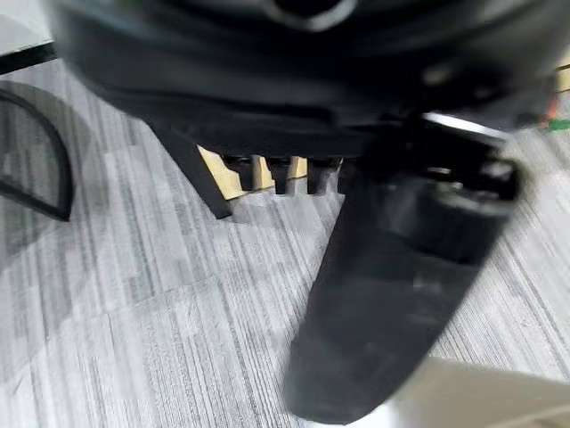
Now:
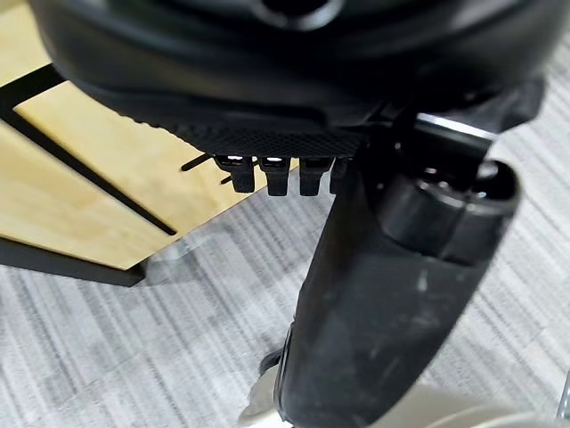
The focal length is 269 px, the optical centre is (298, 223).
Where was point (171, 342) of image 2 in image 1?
[241, 275]
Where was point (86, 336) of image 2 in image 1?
[173, 251]
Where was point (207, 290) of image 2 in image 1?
[281, 239]
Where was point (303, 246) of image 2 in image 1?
hidden
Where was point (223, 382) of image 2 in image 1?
[279, 322]
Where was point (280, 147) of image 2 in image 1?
on the gripper
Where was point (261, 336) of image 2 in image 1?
hidden
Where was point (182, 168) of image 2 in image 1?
hidden
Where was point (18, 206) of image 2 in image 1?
hidden
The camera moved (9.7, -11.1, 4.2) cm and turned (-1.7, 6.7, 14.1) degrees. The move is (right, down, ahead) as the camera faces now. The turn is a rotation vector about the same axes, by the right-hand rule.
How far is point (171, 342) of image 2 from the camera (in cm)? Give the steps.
Match in image 1: (241, 275)
Lens distortion: small
With the camera's turn undone = (241, 275) rotated by (1.7, -6.7, -14.1) degrees = (222, 285)
Parallax in y = 285 - 342 = -57 px
Pixels from centre = 285 - 223 = 62 px
Depth = (focal length · move down - pixels from centre · move ahead) / parallax = (269 · (-11.1) - 62 · 4.2) / (-57) = (-2985.9 - 260.4) / (-57) = -3246.3 / (-57) = 57.0 cm
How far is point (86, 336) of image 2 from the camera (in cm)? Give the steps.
Match in image 1: (173, 251)
Lens distortion: small
With the camera's turn undone = (173, 251) rotated by (1.7, -6.7, -14.1) degrees = (144, 280)
Parallax in x = 144 - 86 = 58 px
Pixels from centre = 144 - 298 = -154 px
Depth = (focal length · move right - pixels from centre · move ahead) / parallax = (269 · 9.7 - (-154) · 4.2) / 58 = (2609.3 - (-646.8)) / 58 = 3256.1 / 58 = 56.1 cm
